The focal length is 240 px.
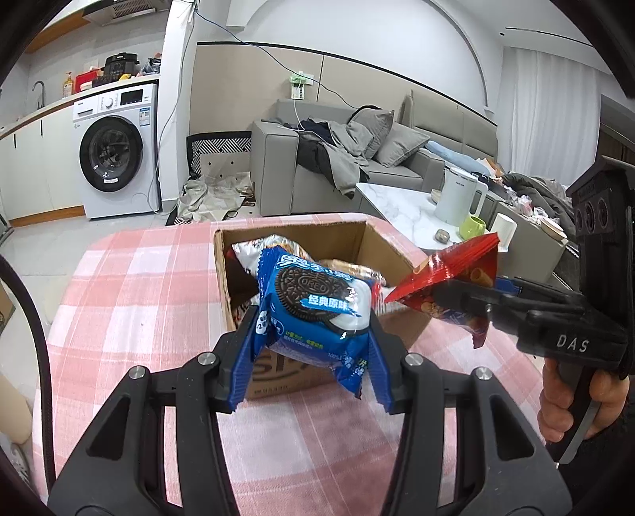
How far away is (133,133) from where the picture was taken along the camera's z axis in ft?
4.06

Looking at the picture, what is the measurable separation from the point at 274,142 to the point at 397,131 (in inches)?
47.53

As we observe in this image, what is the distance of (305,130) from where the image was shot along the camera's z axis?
179.5 cm

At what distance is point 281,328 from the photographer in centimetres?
10.0

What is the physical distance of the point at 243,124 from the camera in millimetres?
1988

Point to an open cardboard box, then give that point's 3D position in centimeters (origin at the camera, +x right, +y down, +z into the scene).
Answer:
(381, 242), at (11.0, -1.5, 36.9)

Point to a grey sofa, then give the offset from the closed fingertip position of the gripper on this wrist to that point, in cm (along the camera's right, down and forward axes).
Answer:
[391,175], offset (65.0, -64.6, 167.6)

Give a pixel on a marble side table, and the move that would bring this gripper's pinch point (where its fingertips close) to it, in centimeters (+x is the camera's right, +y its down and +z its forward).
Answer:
[401,206], offset (46.5, -27.0, 104.8)

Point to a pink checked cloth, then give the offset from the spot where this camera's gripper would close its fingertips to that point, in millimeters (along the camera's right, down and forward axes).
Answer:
[139,285], offset (-318, 29, 235)

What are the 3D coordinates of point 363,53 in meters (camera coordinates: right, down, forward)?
(0.532, -1.999, 1.795)

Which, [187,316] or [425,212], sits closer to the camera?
[187,316]

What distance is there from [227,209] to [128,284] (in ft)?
4.82

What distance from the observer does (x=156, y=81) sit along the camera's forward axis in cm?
115.2

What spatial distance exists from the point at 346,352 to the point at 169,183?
6.545ft

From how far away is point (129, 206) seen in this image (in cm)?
155.5

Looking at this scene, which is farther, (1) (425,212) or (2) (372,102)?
(2) (372,102)

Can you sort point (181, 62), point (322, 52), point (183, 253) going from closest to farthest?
point (183, 253) → point (181, 62) → point (322, 52)

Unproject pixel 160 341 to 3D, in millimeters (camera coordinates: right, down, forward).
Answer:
(-221, 131, 288)

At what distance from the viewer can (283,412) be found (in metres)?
0.24

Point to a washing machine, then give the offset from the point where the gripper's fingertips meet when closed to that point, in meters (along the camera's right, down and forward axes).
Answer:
[115, 151], offset (-1.508, -0.811, 1.167)

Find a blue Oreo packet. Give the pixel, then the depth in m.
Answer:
[317, 302], 0.103 m

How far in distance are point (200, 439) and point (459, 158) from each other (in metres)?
2.84

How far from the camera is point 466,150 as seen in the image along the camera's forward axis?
257.6 cm
